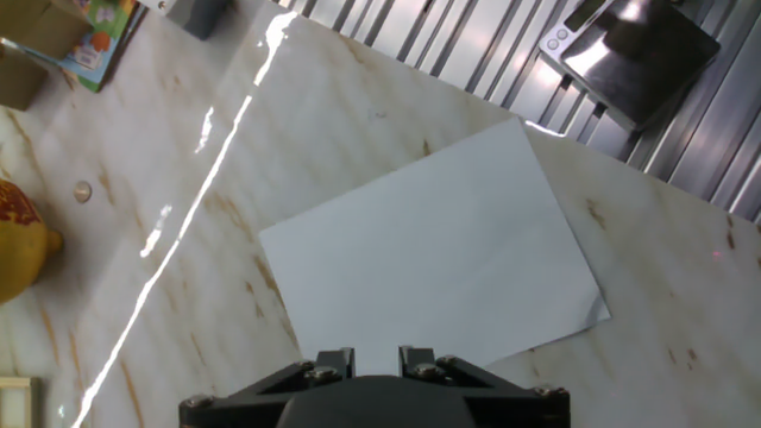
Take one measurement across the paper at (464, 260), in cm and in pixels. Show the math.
True size ≈ 29.6 cm
Edge pixels: (297, 336), (564, 216)
Apparent size = sqrt((564 - 297)^2 + (336 - 216)^2) = 293 px
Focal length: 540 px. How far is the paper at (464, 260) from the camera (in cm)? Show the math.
Depth = focal length * true size / apparent size = 540 * 29.6 / 293 = 54.6 cm
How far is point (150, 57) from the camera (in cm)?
62.6
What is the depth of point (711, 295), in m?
0.485
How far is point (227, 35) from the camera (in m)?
0.605
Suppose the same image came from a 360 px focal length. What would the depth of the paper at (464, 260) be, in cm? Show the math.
Depth = focal length * true size / apparent size = 360 * 29.6 / 293 = 36.4 cm
